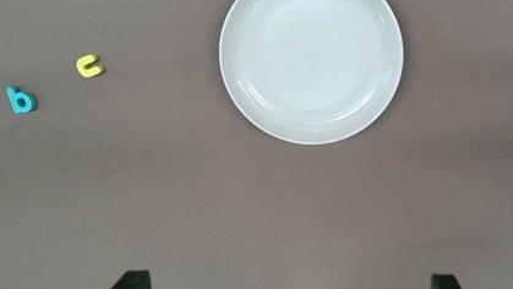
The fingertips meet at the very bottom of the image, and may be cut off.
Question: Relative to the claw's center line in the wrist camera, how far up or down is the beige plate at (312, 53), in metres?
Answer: You need 0.082 m up.

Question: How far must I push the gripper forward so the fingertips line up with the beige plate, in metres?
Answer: Something like 0.378 m.

